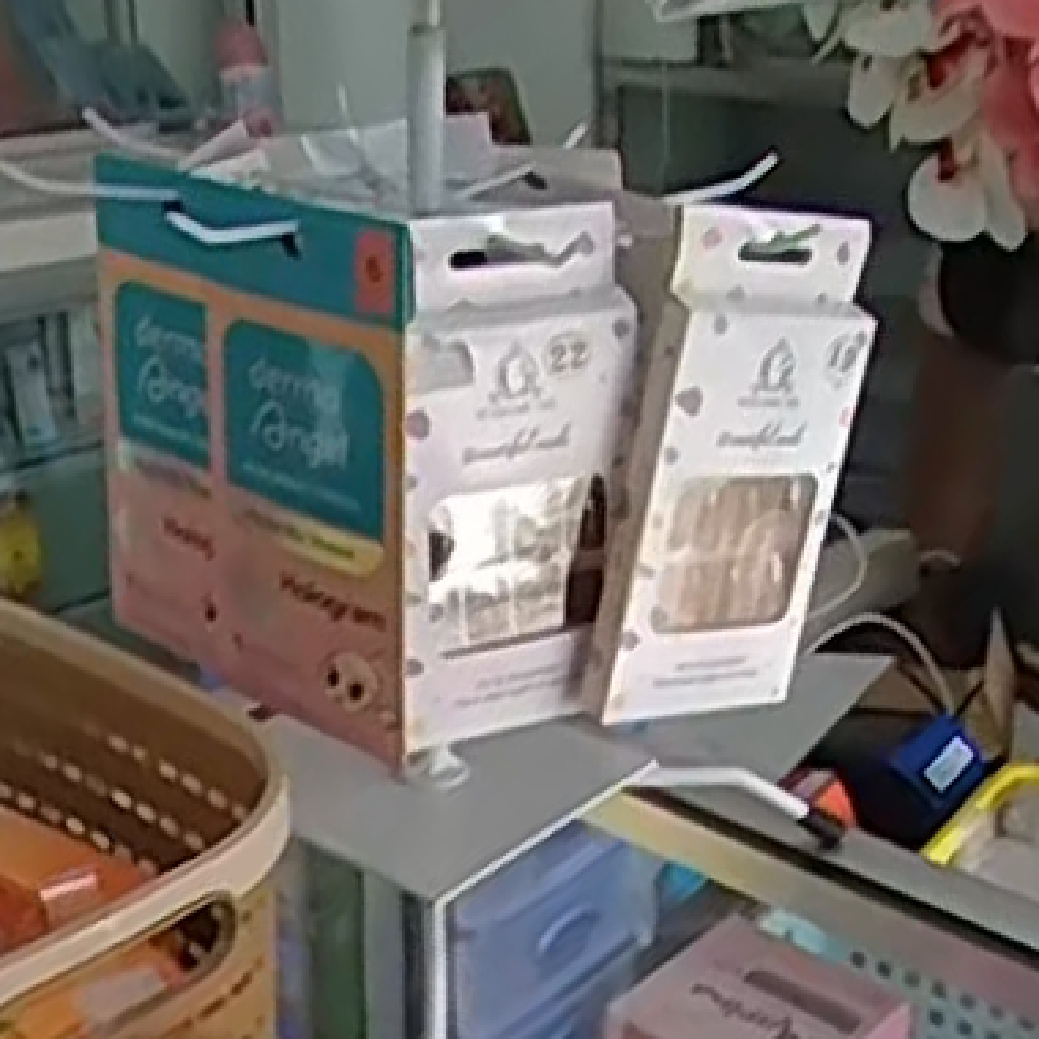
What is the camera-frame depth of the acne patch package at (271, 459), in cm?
49.2
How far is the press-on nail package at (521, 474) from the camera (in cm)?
47.8
